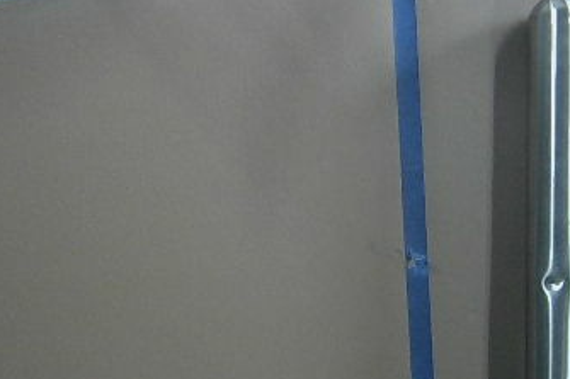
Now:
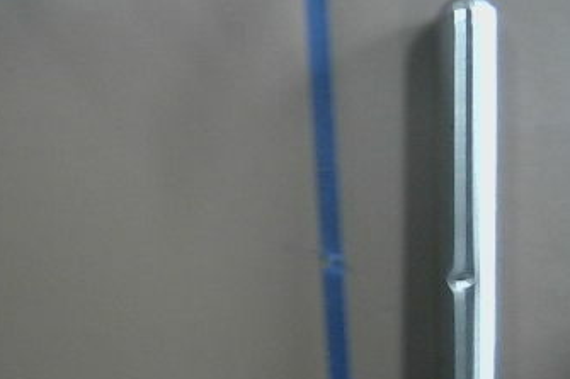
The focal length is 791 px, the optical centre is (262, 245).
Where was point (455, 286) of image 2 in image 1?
[548, 289]
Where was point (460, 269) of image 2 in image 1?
[553, 272]
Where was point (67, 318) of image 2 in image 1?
[147, 315]
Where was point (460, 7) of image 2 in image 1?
[554, 6]
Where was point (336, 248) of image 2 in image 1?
[421, 249]
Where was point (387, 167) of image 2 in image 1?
[474, 167]
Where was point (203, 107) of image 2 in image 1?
[289, 105]
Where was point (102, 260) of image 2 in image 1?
[184, 257]
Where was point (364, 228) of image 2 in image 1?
[450, 229]
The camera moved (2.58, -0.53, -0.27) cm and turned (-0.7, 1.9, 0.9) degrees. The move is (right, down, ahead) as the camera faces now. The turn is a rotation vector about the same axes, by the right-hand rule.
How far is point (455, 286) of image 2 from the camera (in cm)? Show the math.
Same point in image 1: (548, 289)
Lens distortion: small
Corrected for the turn = (548, 289) rotated by (0.7, -1.9, -0.9) degrees = (519, 275)
Disparity in x = 519 - 455 = 64 px
Pixels from centre = 519 - 262 = 257 px
Depth = (focal length * move right - pixels from centre * move ahead) / disparity = (791 * 2.58 - 257 * (-0.27)) / 64 = (2040.78 - (-69.39)) / 64 = 2110.17 / 64 = 33.0 cm
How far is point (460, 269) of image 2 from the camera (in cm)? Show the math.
Same point in image 1: (553, 272)
Lens distortion: small
Corrected for the turn = (553, 272) rotated by (0.7, -1.9, -0.9) degrees = (524, 258)
Disparity in x = 524 - 460 = 64 px
Pixels from centre = 524 - 262 = 262 px
Depth = (focal length * move right - pixels from centre * move ahead) / disparity = (791 * 2.58 - 262 * (-0.27)) / 64 = (2040.78 - (-70.74)) / 64 = 2111.52 / 64 = 33.0 cm
